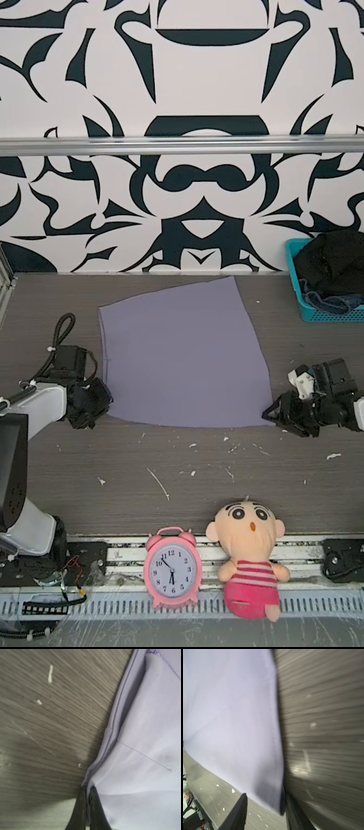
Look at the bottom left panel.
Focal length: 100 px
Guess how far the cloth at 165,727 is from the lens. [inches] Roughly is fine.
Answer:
4 inches.
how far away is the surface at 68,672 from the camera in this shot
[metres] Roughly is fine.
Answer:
0.07 metres.
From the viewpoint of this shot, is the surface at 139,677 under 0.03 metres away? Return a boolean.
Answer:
False
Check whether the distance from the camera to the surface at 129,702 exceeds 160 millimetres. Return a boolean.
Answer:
False
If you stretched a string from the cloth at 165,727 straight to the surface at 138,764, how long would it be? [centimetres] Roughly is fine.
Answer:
4 centimetres.
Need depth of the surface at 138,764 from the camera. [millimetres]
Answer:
98 millimetres.
